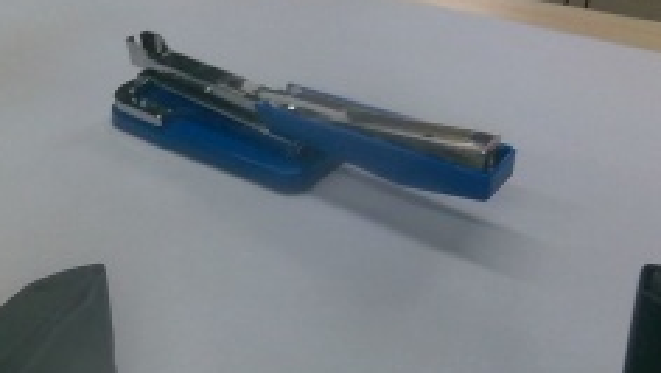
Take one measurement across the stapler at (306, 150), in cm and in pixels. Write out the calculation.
Actual size ≈ 4.6 cm
Opposite edges: (294, 192), (323, 92)
Size in pixels = sqrt((323 - 294)^2 + (192 - 92)^2) = 104 px
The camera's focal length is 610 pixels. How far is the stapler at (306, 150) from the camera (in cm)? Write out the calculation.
Distance = focal length * actual size / size in pixels = 610 * 4.6 / 104 = 27.0 cm
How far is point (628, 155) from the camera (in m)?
0.276
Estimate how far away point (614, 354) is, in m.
0.195
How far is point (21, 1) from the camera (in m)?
0.497
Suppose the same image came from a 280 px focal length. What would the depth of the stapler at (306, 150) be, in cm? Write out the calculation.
Distance = focal length * actual size / size in pixels = 280 * 4.6 / 104 = 12.4 cm
